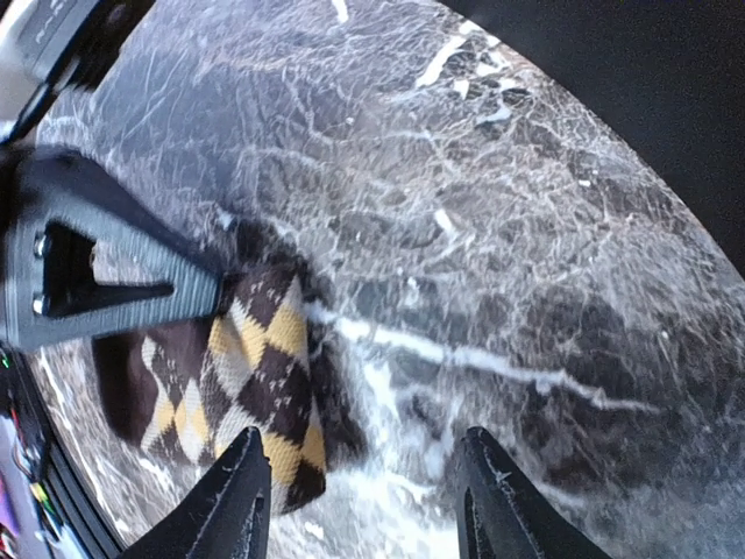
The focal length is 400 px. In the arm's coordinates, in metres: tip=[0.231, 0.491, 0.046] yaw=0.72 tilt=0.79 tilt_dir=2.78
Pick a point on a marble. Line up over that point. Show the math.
Marble: at (510, 280)
Going straight down, the gripper lands at: (402, 457)
Error right in the image ≈ 0.037 m
Error up in the image ≈ 0.054 m
Image right, in the arm's axes = (cos(yaw), sin(yaw)) = (cos(0.72), sin(0.72)) = (0.752, 0.659)
Image up, in the arm's axes = (-sin(yaw), cos(yaw)) = (-0.659, 0.752)
Move = error right × image right + error up × image up = 0.037 × (0.752, 0.659) + 0.054 × (-0.659, 0.752) = (-0.008, 0.065) m
New position = tip + move = (0.231, 0.491) + (-0.008, 0.065) = (0.223, 0.556) m
Distance to move = √((-0.008)² + 0.065²) = 0.065 m
Already lined up (within 0.02 m)? 0.065 ≥ 0.02, so no
